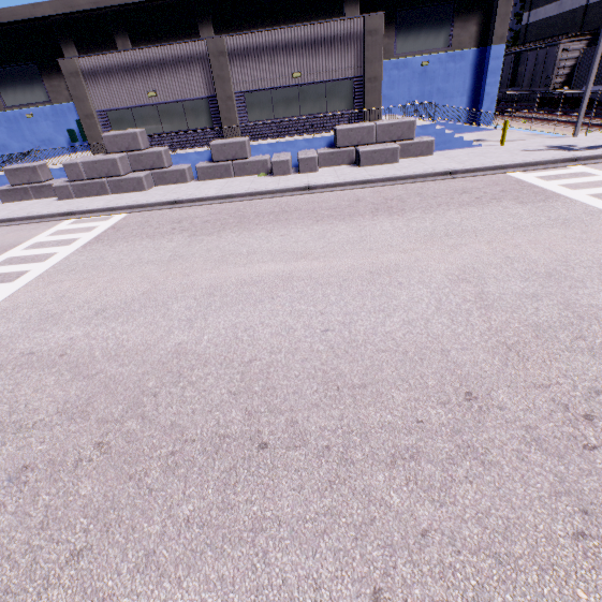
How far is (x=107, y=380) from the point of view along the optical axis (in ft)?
18.1

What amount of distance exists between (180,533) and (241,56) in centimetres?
2105

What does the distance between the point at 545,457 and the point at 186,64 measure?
21.9 m

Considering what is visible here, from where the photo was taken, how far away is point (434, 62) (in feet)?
82.2

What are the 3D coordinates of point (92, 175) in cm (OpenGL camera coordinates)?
(-1074, 647, -1727)

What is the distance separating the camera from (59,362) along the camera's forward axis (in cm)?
605

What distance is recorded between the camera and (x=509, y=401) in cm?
449

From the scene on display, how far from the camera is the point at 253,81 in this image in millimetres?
18423

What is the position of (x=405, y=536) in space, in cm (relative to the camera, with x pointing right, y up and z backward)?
(97, -220, -326)

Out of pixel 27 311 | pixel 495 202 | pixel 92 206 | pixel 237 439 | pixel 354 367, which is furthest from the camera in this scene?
pixel 92 206

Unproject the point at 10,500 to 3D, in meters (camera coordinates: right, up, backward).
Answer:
(-3.36, -2.31, -3.85)

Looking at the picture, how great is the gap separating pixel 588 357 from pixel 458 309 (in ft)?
6.25

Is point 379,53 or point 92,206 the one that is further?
point 379,53

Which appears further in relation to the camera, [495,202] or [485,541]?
[495,202]

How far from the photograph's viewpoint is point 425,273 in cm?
766

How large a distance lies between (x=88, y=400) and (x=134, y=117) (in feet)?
64.5

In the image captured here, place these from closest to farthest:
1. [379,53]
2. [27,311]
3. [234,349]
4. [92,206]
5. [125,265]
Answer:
1. [234,349]
2. [27,311]
3. [125,265]
4. [92,206]
5. [379,53]

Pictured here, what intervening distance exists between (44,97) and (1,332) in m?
28.2

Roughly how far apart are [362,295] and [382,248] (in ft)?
8.17

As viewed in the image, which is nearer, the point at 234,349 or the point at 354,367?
the point at 354,367

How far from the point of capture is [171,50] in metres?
17.7

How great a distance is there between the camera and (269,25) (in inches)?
926

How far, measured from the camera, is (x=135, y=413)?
4837 mm
